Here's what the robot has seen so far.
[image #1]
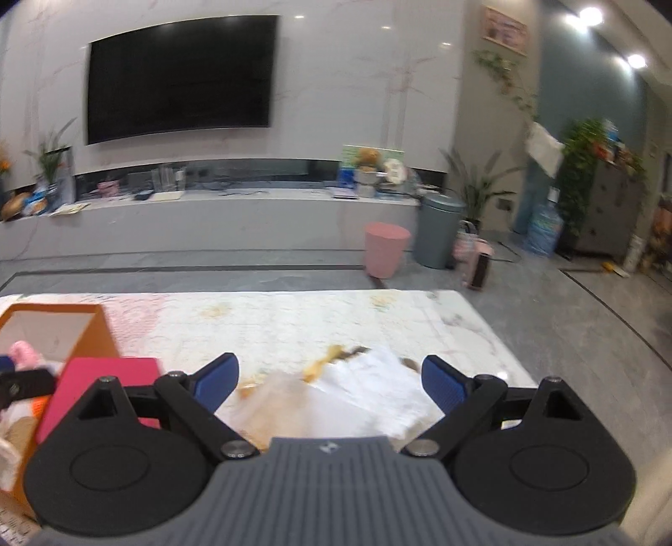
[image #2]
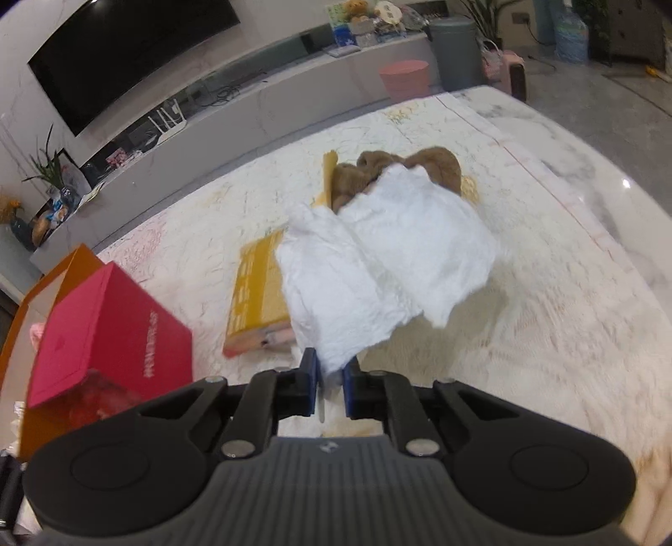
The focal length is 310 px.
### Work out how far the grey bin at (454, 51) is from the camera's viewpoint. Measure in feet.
approximately 3.6 feet

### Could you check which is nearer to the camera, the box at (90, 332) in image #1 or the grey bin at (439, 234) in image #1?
the box

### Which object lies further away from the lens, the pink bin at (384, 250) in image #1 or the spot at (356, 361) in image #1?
the pink bin at (384, 250) in image #1

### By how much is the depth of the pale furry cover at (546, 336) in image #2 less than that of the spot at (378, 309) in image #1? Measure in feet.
1.4 feet

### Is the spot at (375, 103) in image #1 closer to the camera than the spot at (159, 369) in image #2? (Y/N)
N

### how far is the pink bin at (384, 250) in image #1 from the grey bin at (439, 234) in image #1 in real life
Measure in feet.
approximately 1.3 feet

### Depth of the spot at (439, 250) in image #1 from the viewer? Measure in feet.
approximately 5.5 feet

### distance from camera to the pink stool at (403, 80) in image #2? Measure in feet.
approximately 3.5 feet

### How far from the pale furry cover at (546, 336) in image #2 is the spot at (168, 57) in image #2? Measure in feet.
approximately 6.0 feet

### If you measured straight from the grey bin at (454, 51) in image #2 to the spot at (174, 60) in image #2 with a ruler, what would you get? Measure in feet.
approximately 4.7 feet

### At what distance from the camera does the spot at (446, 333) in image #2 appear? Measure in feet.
approximately 0.7 feet

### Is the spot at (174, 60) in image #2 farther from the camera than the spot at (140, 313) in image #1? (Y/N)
Y

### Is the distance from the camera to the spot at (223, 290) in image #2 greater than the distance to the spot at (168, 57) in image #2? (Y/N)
N

